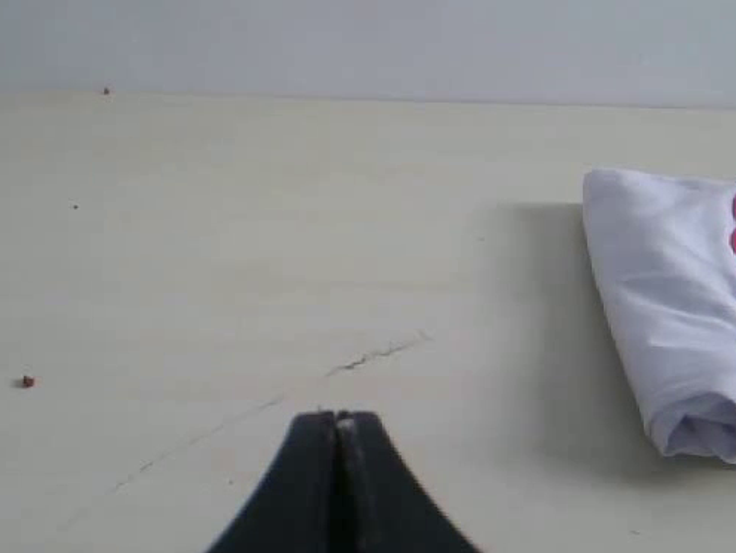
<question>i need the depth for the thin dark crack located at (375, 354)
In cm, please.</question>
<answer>I'd say 39.3 centimetres.</answer>
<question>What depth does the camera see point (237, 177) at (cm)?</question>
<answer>It's roughly 54.1 centimetres from the lens.</answer>
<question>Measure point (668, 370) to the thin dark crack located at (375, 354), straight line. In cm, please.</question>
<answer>Approximately 14.1 centimetres.</answer>
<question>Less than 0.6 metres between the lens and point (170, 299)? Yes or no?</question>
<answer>yes</answer>
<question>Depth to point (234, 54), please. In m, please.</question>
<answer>Its depth is about 0.633 metres.</answer>
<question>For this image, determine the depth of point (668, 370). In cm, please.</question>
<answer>It's roughly 33.7 centimetres from the lens.</answer>
